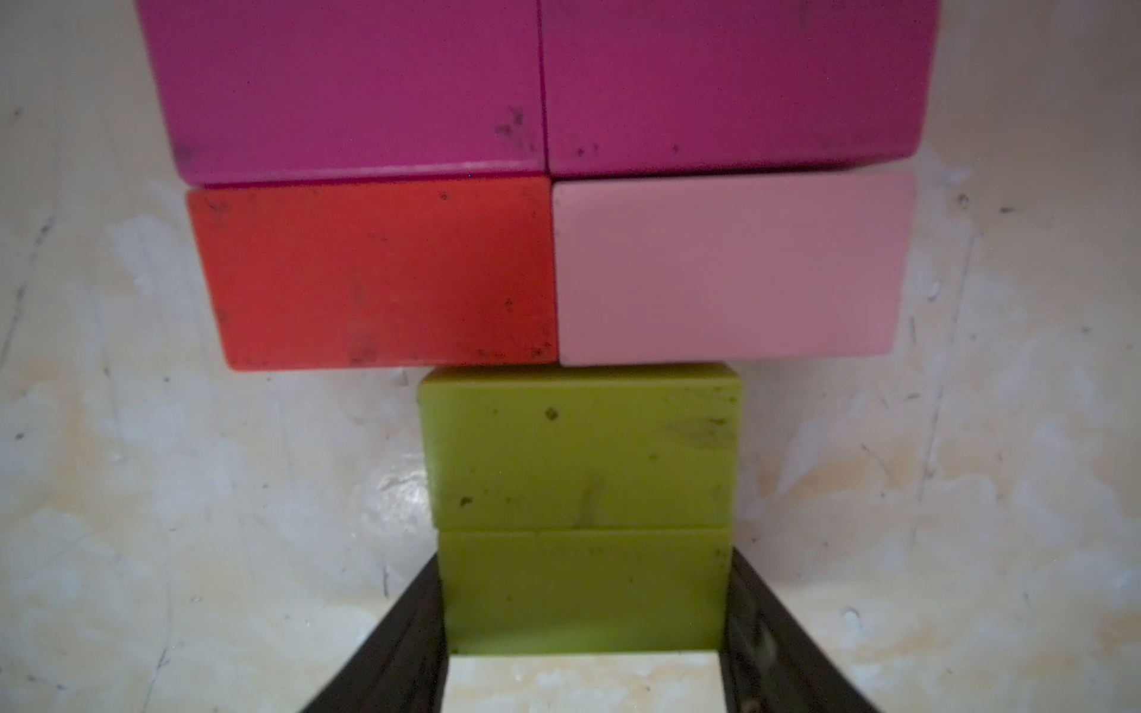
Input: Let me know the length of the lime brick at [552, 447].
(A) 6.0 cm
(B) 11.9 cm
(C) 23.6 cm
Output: (A)
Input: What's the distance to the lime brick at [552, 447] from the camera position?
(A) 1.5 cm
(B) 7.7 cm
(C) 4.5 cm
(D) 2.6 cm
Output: (B)
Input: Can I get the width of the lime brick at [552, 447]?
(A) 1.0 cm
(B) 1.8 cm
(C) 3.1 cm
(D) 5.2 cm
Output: (C)
